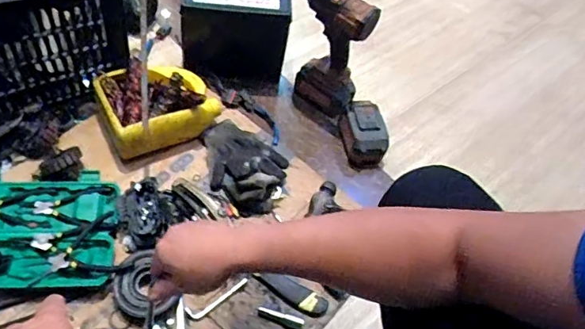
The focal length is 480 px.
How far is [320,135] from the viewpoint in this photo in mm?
1123

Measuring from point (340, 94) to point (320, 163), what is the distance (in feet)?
0.570

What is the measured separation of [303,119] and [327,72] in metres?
0.121

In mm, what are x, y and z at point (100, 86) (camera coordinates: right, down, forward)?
(-377, -154, 921)

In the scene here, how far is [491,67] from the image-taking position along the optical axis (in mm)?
1461

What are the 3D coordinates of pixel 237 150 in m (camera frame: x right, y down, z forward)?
(-0.114, -0.029, 0.982)

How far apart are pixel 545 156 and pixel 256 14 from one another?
0.842 meters

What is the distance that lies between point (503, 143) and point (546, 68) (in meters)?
0.375

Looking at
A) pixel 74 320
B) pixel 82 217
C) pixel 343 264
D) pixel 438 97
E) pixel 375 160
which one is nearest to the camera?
pixel 343 264

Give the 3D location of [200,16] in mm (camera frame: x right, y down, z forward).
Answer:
(-198, -320, 1023)

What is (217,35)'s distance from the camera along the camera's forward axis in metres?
1.065

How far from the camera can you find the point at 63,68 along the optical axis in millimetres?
946

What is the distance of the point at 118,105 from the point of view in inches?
36.44

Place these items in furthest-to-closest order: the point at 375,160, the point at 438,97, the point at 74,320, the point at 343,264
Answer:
1. the point at 438,97
2. the point at 375,160
3. the point at 74,320
4. the point at 343,264

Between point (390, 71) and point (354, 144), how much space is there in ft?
1.265

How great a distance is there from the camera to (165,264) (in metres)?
0.507

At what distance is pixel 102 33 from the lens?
0.932 m

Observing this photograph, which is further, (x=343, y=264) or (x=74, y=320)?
(x=74, y=320)

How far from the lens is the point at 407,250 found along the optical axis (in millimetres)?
469

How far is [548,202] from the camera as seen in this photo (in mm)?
1290

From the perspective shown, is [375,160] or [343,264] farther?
[375,160]

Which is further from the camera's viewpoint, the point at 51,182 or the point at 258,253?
the point at 51,182

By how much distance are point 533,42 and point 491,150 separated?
1.643 feet
